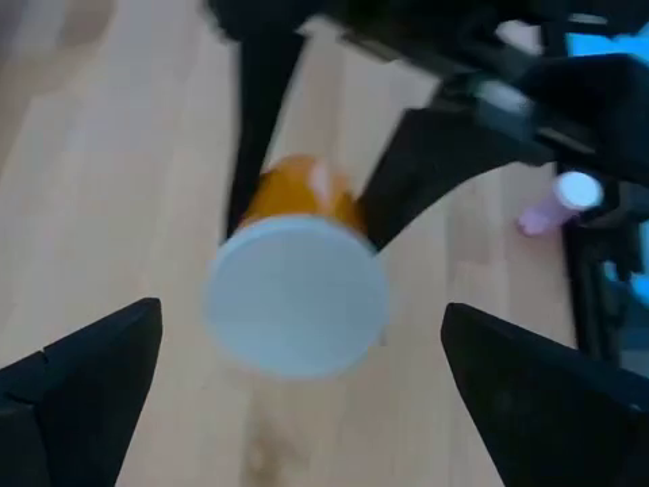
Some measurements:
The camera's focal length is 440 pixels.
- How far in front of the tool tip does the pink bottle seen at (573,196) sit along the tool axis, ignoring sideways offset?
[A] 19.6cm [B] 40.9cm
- [A] 19.6cm
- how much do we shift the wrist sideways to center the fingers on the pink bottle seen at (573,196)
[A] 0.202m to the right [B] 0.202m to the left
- [A] 0.202m to the right
